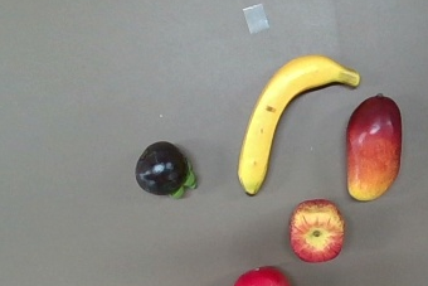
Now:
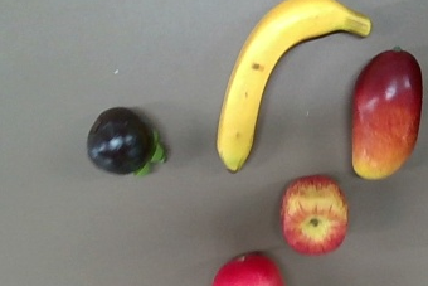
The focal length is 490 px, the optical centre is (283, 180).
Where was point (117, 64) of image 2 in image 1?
[162, 110]
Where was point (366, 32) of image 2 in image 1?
[356, 83]
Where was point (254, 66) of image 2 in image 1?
[268, 108]
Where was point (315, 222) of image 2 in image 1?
[317, 233]
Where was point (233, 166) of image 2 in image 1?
[251, 190]
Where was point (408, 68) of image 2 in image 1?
[389, 109]
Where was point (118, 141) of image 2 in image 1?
[160, 167]
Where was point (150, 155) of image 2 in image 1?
[185, 179]
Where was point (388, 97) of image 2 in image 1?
[373, 131]
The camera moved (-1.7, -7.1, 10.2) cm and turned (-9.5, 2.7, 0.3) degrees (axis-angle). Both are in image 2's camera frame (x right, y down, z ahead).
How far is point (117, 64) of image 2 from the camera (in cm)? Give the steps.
Same point in image 1: (162, 110)
Lens distortion: small
Without the rotation = (162, 110) rotated by (9.5, -2.7, -0.3) degrees = (131, 23)
Parallax in y = 23 − 64 = -41 px
Pixels from centre = 23 − 180 = -157 px
Depth = (focal length × move down − pixels from centre × move ahead) ÷ parallax = (490 × (-7.1) − (-157) × 10.2) ÷ (-41) = (-3479 − (-1601.4)) ÷ (-41) = -1877.6 ÷ (-41) = 45.8 cm
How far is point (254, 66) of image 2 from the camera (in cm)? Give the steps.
Same point in image 1: (268, 108)
Lens distortion: small
Without the rotation = (268, 108) rotated by (9.5, -2.7, -0.3) degrees = (243, 22)
Parallax in y = 22 − 66 = -44 px
Pixels from centre = 22 − 180 = -158 px
Depth = (focal length × move down − pixels from centre × move ahead) ÷ parallax = (490 × (-7.1) − (-158) × 10.2) ÷ (-44) = (-3479 − (-1611.6)) ÷ (-44) = -1867.4 ÷ (-44) = 42.4 cm
